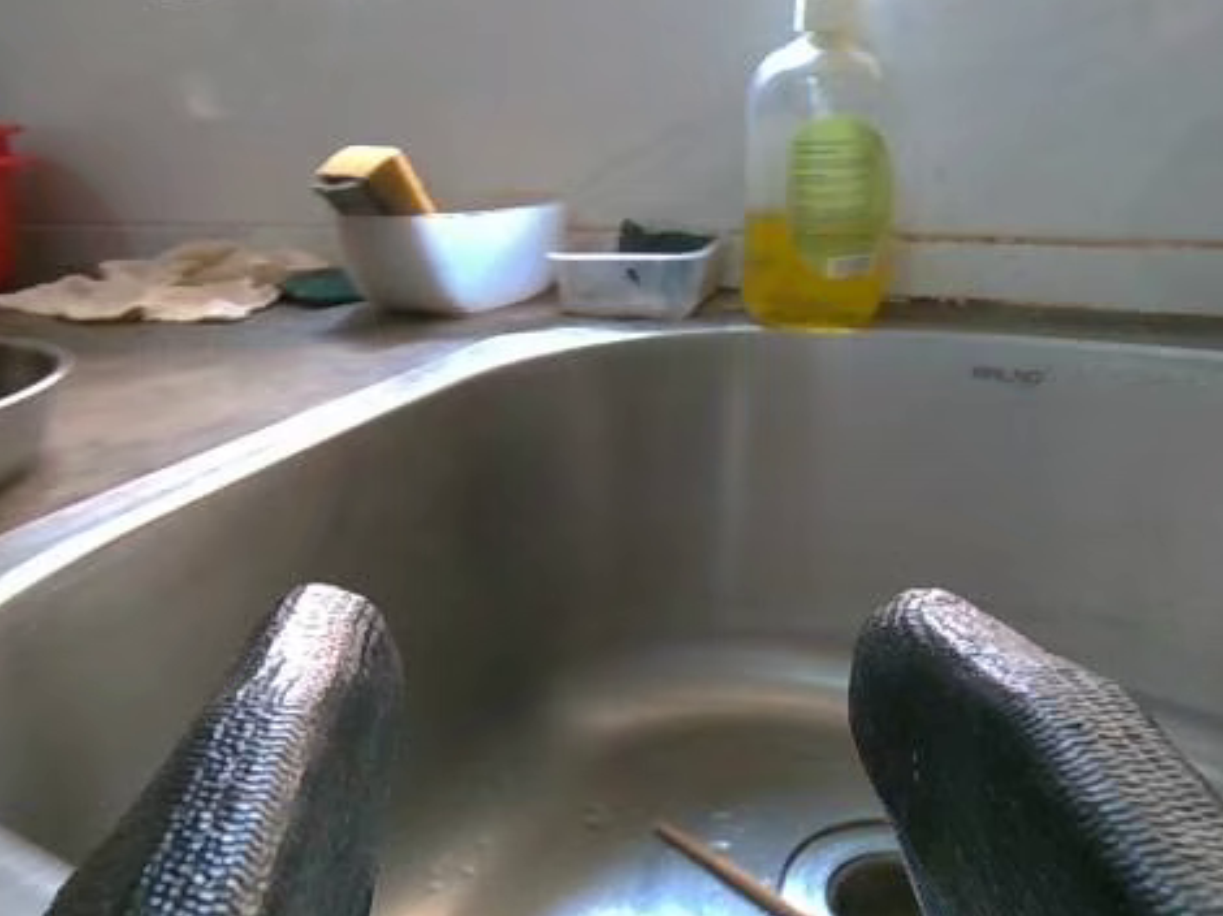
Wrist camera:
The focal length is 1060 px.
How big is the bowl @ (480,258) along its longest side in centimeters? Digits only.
11
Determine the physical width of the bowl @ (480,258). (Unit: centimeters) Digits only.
5
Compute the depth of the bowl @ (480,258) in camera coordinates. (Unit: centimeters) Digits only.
53
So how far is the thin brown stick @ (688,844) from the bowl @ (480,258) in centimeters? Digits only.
30
